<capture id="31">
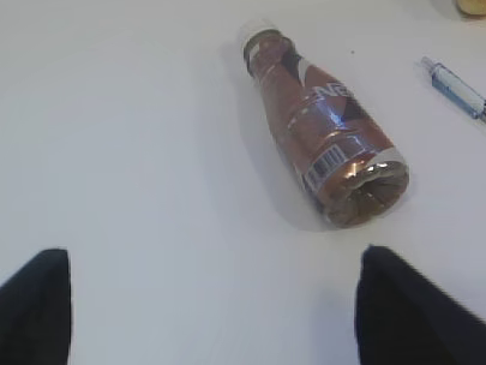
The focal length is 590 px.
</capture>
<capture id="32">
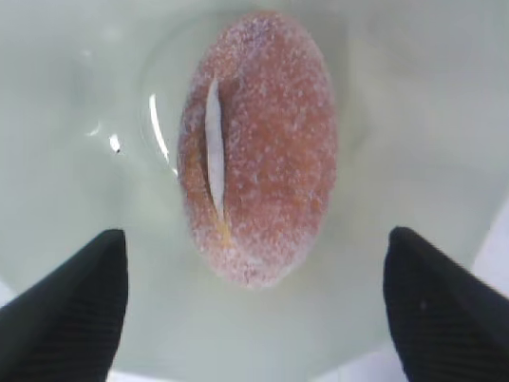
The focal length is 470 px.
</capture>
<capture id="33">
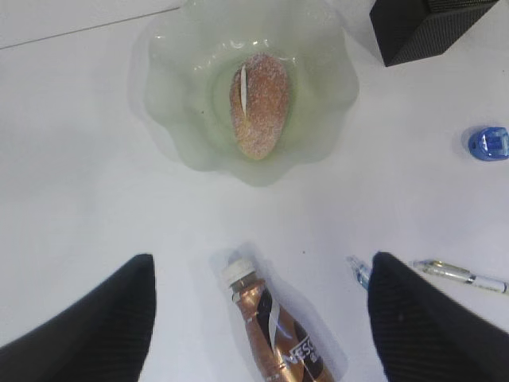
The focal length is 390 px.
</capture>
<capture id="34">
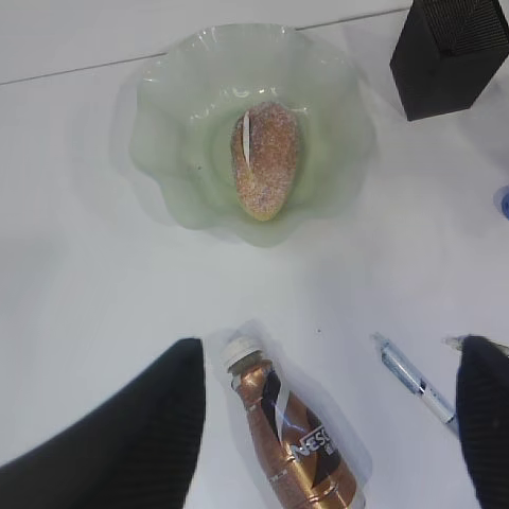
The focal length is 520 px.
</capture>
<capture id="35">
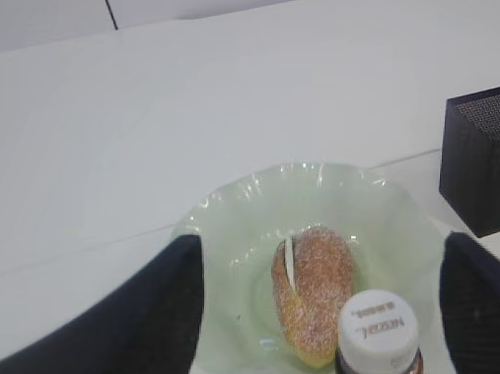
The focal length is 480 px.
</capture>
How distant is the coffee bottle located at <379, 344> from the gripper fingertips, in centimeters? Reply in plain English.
I'd put it at 8.3 cm.

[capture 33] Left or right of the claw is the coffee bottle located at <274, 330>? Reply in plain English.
For the coffee bottle located at <274, 330>, it's right.

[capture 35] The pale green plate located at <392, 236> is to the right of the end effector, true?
Yep.

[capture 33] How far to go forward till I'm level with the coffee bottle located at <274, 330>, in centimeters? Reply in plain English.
Around 18.9 cm to go.

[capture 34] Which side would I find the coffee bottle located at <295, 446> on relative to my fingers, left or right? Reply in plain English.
The coffee bottle located at <295, 446>? left.

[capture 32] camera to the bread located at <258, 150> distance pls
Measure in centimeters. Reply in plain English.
That's 16.0 cm.

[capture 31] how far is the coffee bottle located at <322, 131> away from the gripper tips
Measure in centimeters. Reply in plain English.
Around 23.1 cm to the coffee bottle located at <322, 131>.

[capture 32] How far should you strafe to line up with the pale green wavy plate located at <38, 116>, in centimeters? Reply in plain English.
Approximately 8.8 cm to the left.

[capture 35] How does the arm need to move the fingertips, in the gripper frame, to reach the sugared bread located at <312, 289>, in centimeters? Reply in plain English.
0.4 cm to the left, 14.5 cm down and 17.5 cm forward in the gripper frame.

